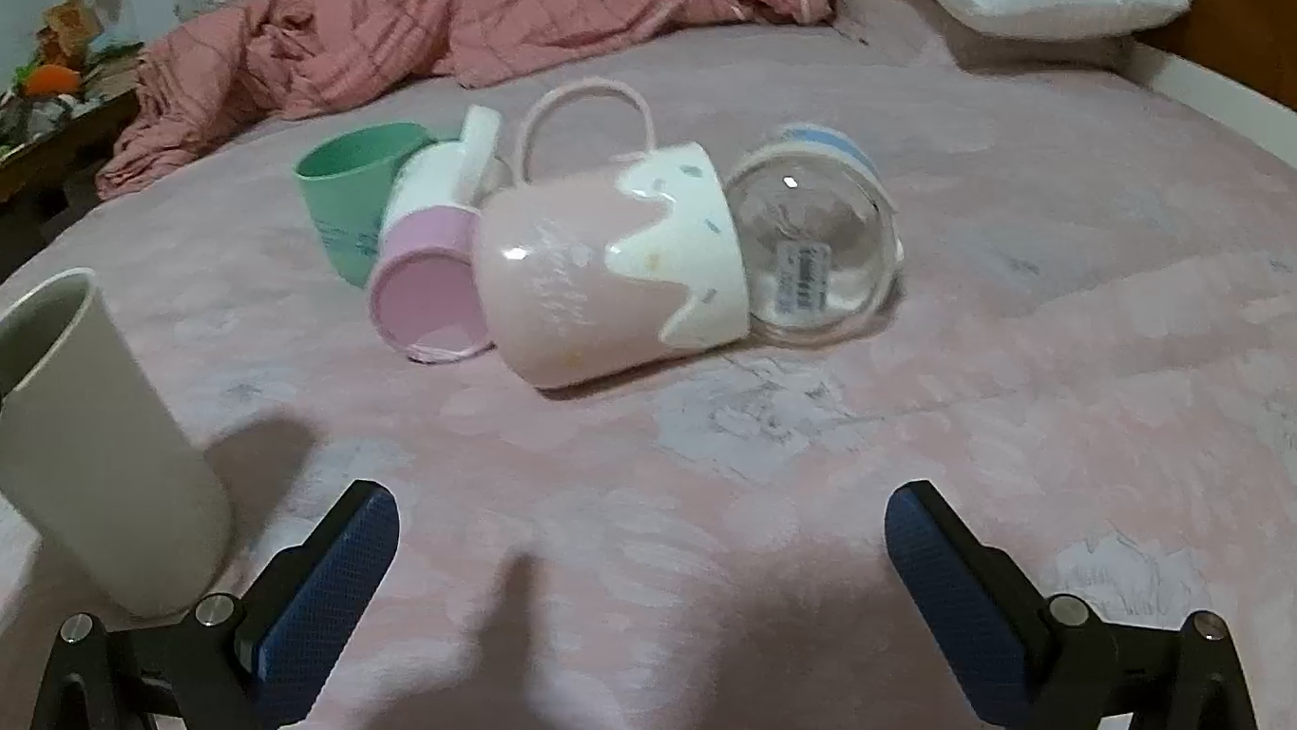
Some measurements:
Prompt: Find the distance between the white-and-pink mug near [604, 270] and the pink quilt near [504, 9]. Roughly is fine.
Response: It comes to 93 centimetres.

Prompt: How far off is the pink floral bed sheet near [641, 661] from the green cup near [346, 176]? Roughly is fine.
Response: Around 29 centimetres.

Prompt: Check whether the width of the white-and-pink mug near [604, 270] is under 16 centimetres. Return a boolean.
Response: true

